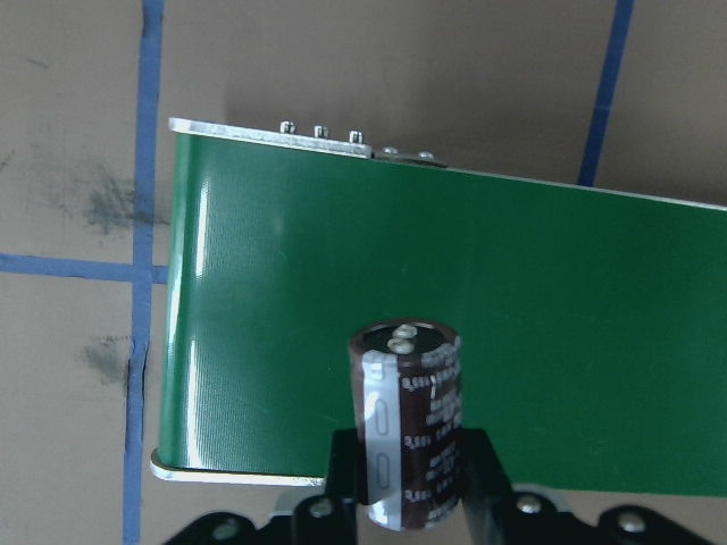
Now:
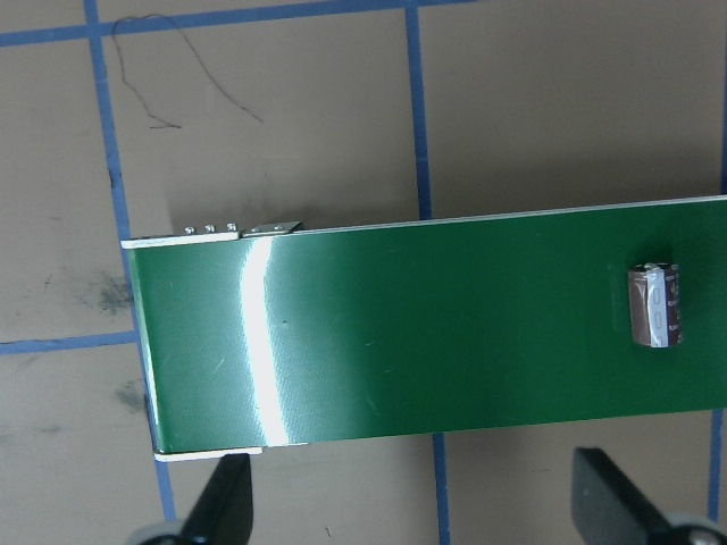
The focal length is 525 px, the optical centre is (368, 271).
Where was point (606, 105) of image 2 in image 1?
out of view
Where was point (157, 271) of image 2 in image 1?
[221, 179]
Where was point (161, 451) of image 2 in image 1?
[164, 462]
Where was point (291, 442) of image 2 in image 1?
hidden
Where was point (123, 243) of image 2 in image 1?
[173, 123]
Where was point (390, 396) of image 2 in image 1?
[523, 433]
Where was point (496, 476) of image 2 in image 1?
hidden
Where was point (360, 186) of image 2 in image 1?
[511, 125]
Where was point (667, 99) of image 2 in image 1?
out of view
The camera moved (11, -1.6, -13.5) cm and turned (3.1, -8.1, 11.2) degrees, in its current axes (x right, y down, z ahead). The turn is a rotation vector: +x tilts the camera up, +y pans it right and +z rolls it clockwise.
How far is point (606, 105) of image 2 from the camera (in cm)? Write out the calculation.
Match in image 1: out of view, so can't triangulate
Depth by eye ≈ 40.8 cm
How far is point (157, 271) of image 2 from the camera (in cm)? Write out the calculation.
Match in image 1: (221, 179)
Lens distortion: small
With the camera's turn undone = (221, 179) rotated by (-3.1, 8.1, -11.2) degrees = (287, 232)
Shift in x = 287 − 157 = 130 px
Pixels from centre = 287 − 368 = -81 px
Depth = (focal length × move right − pixels from centre × move ahead) ÷ shift = (525 × 11 − (-81) × (-13.5)) ÷ 130 = (5775 − 1093.5) ÷ 130 = 4681.5 ÷ 130 = 36.0 cm
